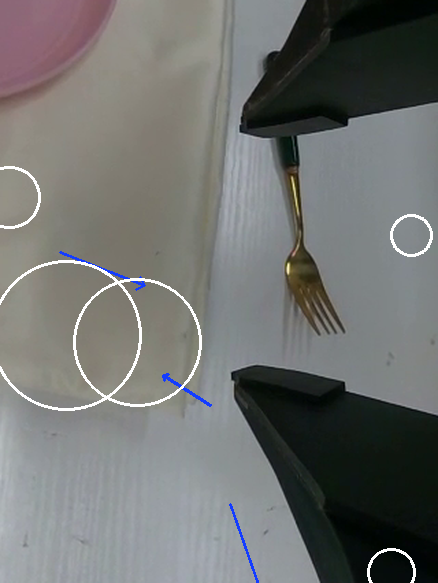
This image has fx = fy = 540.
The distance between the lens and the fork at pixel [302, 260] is 338 millimeters.
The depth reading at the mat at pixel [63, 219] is 272 millimeters.
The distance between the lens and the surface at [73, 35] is 284 millimeters.
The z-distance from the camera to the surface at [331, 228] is 354 millimeters.
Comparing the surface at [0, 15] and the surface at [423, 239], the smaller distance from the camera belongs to the surface at [0, 15].
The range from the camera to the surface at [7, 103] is 267 millimeters.
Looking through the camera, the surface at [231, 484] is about 298 millimeters away.
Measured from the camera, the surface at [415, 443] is 113 millimeters away.
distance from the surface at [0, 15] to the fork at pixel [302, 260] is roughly 225 millimeters
